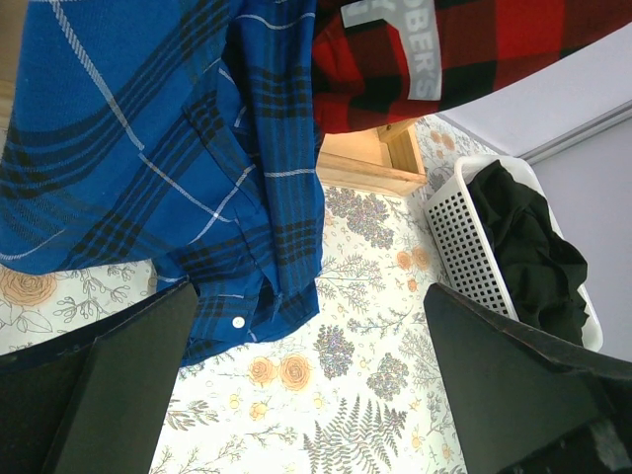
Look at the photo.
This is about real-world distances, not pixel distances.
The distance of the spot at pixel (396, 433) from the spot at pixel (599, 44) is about 29.3 inches.
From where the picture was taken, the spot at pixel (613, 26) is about 8.4 inches away.
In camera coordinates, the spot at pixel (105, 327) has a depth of 3.8 inches.
